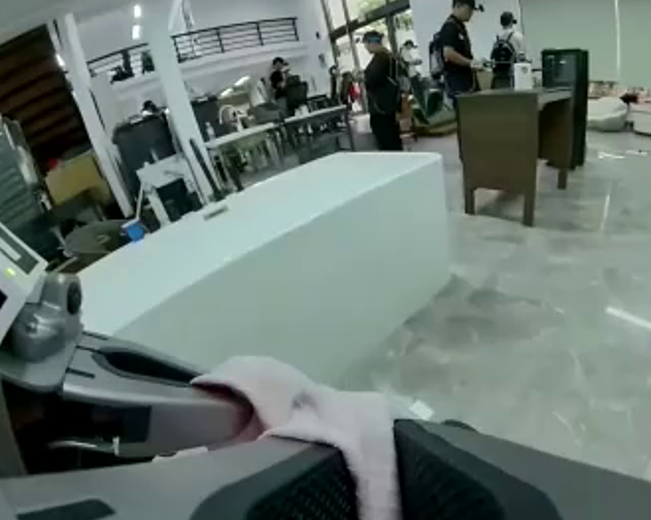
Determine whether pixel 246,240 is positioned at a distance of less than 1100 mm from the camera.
Yes
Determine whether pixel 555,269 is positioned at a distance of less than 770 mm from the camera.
No
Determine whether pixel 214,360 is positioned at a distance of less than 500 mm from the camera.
No
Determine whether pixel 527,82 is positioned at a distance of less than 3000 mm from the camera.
Yes
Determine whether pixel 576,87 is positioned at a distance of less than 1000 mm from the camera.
No
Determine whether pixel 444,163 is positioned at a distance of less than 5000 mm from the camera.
Yes
